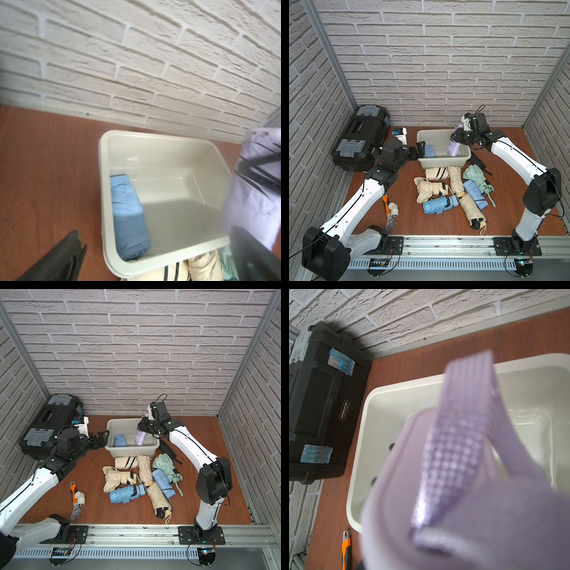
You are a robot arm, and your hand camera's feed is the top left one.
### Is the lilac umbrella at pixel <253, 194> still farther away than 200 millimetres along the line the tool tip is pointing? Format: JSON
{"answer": false}

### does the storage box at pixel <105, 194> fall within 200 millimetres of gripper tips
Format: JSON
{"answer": true}

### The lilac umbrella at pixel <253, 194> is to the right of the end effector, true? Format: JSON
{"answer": true}

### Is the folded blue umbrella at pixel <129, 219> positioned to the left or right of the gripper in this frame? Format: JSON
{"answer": "left"}

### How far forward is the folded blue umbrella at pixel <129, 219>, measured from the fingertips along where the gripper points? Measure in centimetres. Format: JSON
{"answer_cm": 15.6}

